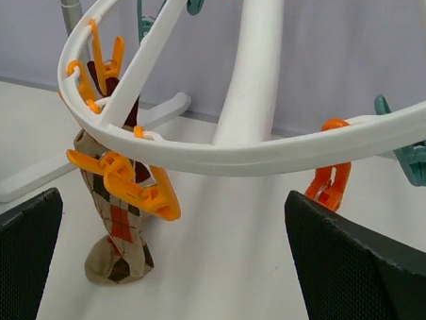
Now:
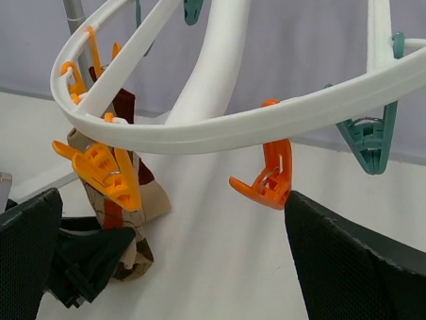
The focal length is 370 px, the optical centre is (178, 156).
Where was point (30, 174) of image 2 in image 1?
[18, 167]
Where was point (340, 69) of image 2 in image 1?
[343, 64]
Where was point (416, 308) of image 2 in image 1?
on the gripper
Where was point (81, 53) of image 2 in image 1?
[84, 48]
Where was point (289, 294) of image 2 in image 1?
[291, 296]
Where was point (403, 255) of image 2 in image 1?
on the gripper
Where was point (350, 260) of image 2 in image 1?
on the gripper
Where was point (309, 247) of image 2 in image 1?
on the gripper
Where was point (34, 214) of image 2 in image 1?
on the gripper
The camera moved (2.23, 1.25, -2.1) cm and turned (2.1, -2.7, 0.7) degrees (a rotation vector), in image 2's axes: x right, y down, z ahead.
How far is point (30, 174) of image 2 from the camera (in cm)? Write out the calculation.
Match in image 1: (18, 167)
Lens distortion: small
With the camera's turn undone = (18, 167) rotated by (-2.1, 2.7, -0.7) degrees = (38, 182)
Shift in x = 38 − 30 = 8 px, too small to triangulate
Depth by eye ≈ 63.6 cm
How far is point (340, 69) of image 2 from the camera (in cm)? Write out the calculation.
Match in image 1: (343, 64)
Lens distortion: small
With the camera's turn undone = (343, 64) rotated by (-2.1, 2.7, -0.7) degrees = (362, 74)
Shift in x = 362 − 340 = 22 px
Pixels from centre = 362 − 178 = 184 px
Depth = (focal length × move right − pixels from centre × move ahead) ÷ shift = (370 × 2.23 − 184 × (-2.1)) ÷ 22 = (825.1 − (-386.4)) ÷ 22 = 1211.5 ÷ 22 = 55.1 cm
